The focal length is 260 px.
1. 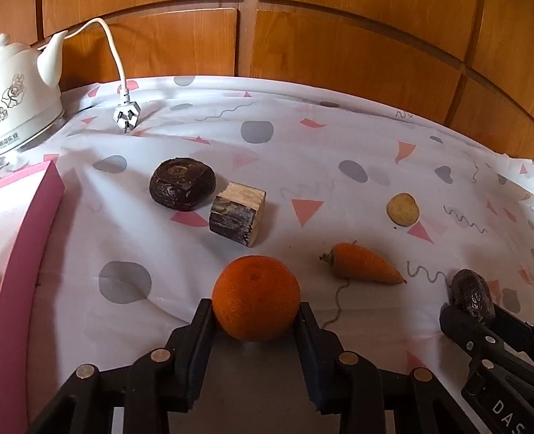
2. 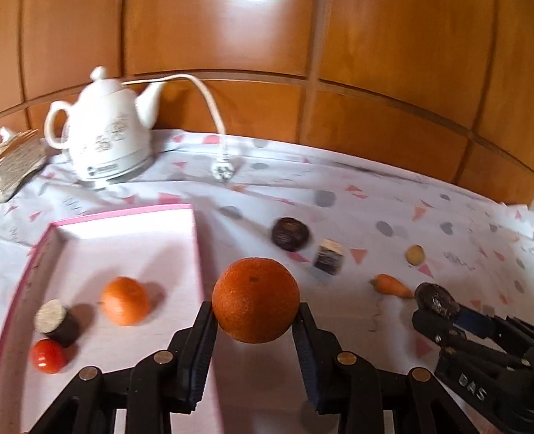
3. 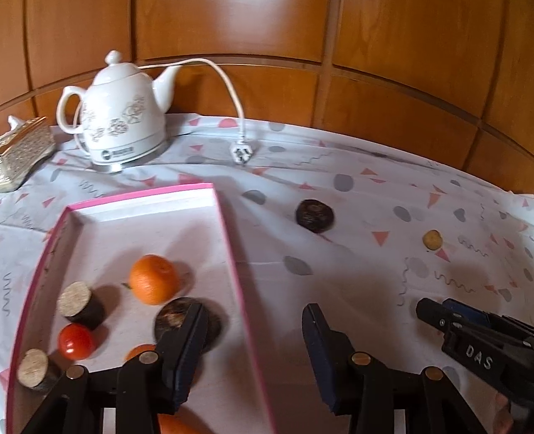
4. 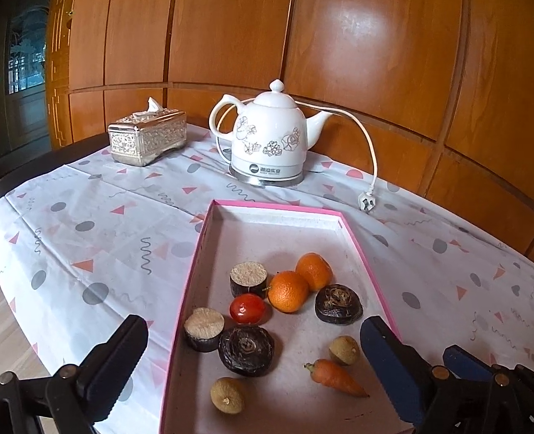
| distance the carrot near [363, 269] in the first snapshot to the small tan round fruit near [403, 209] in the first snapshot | 3.1 inches |
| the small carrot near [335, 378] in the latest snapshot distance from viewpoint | 6.4 inches |
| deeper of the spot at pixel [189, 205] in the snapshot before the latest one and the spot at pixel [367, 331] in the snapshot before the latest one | the spot at pixel [189, 205] in the snapshot before the latest one |
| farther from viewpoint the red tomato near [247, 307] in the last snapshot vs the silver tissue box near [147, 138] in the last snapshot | the silver tissue box |
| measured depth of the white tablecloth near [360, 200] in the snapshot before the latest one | 13.7 inches |
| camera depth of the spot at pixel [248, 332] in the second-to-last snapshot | 6.1 inches |
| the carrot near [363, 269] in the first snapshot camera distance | 5.3 inches |
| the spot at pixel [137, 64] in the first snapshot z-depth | 12.6 inches |
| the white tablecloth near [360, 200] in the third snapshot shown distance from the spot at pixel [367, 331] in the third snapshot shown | 8.0 inches |
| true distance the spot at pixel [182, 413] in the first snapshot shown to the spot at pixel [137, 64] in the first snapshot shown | 17.6 inches |
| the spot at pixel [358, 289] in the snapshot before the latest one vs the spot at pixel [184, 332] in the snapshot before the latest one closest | the spot at pixel [184, 332] in the snapshot before the latest one |
